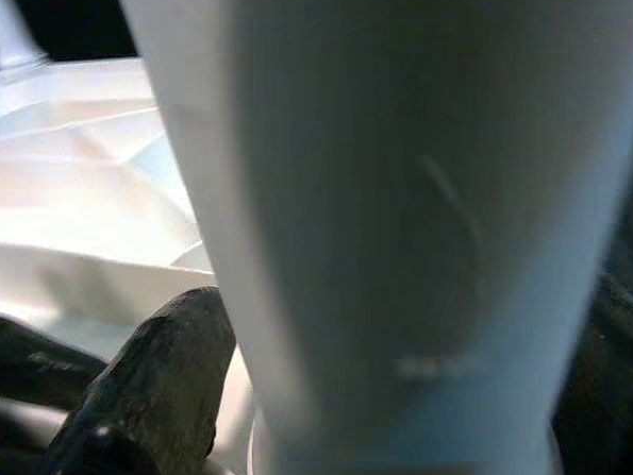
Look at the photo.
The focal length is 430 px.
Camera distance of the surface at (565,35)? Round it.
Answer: roughly 6 centimeters
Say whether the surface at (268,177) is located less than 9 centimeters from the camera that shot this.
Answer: yep
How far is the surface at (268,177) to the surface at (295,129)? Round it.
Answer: roughly 1 centimeter
